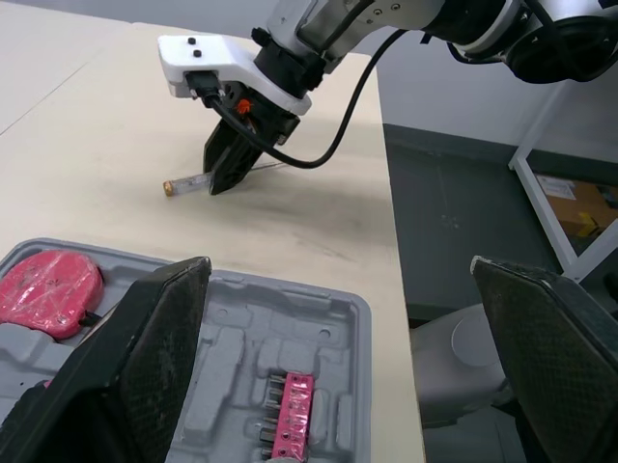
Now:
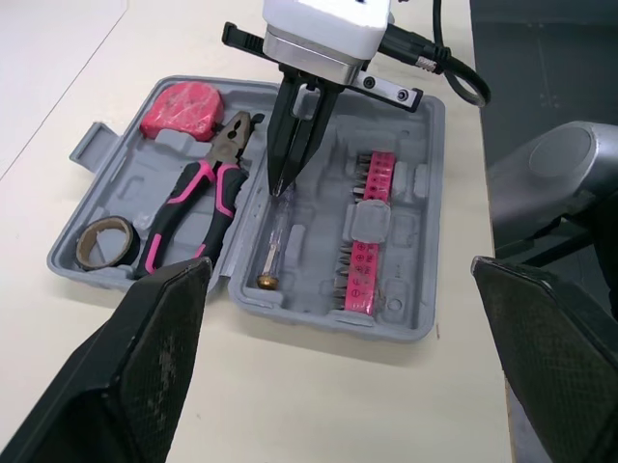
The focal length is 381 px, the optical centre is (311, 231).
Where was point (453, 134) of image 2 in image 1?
[379, 338]
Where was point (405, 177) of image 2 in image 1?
[325, 414]
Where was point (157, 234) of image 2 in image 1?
out of view
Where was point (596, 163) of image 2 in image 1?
hidden
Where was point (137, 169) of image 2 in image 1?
out of view
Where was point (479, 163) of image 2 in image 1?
[408, 380]
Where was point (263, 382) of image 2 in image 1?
out of view
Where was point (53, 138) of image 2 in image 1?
out of view
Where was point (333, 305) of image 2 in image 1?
out of view
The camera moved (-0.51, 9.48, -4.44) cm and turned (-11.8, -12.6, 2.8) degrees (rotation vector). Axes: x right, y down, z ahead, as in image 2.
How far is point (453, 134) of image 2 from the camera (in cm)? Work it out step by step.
Match in image 1: (379, 338)
Lens distortion: small
Corrected for the turn = (379, 338) rotated by (11.8, 12.6, -2.8) degrees = (470, 255)
Shift in y = 255 - 134 = 121 px
Pixels from centre = 255 - 231 = 24 px
Depth = (focal length * move down - pixels from centre * move ahead) / shift = (381 * 9.48 - 24 * (-4.44)) / 121 = (3611.88 - (-106.56)) / 121 = 3718.44 / 121 = 30.7 cm
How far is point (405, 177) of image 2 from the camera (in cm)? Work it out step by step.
Match in image 1: (325, 414)
Lens distortion: small
Corrected for the turn = (325, 414) rotated by (11.8, 12.6, -2.8) degrees = (414, 326)
Shift in y = 326 - 177 = 149 px
Pixels from centre = 326 - 231 = 95 px
Depth = (focal length * move down - pixels from centre * move ahead) / shift = (381 * 9.48 - 95 * (-4.44)) / 149 = (3611.88 - (-421.8)) / 149 = 4033.68 / 149 = 27.1 cm
